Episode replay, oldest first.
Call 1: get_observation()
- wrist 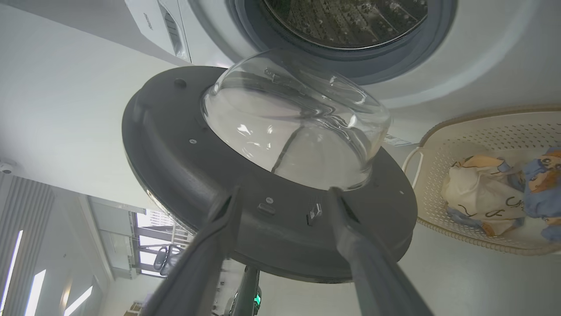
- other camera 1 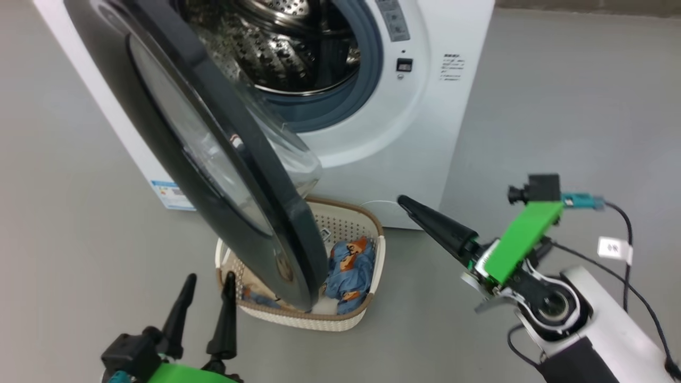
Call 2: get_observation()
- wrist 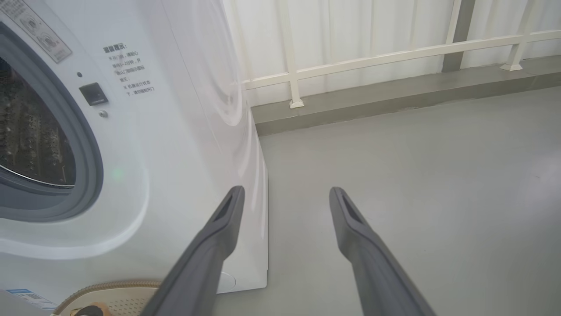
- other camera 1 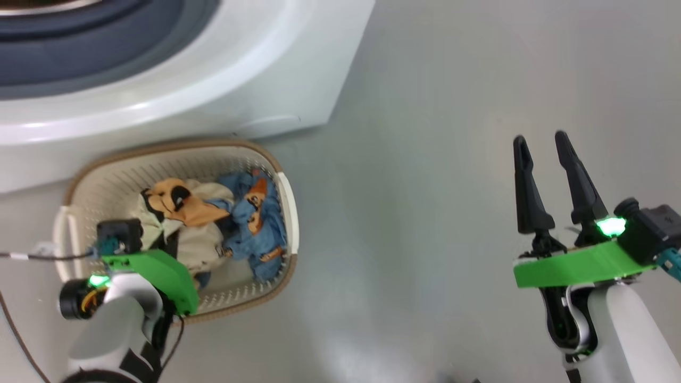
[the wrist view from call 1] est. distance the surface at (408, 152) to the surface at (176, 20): 28.3 inches
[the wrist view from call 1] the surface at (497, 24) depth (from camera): 9.5 inches
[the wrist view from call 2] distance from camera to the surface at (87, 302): 16.4 inches
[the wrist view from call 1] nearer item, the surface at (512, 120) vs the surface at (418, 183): the surface at (512, 120)
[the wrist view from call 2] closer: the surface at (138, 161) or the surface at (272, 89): the surface at (138, 161)
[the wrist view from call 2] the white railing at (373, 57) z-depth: 41.0 inches
